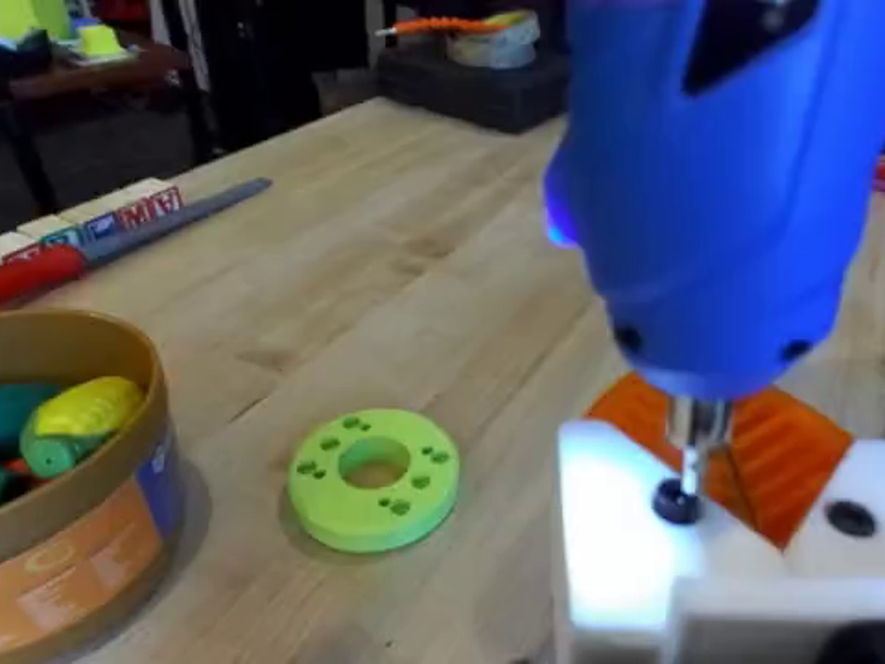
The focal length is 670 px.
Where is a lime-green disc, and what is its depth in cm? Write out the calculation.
Position in the image: (375, 463)
Endpoints: (288, 481), (458, 481)
Size in the image = 458 − 288 = 170 px
Actual size ≈ 8.6 cm
Depth = focal length × actual size / size in the image = 670 × 8.6 / 170 = 33.9 cm
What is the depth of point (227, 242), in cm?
57.6
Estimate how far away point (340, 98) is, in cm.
243.8
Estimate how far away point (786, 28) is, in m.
0.071
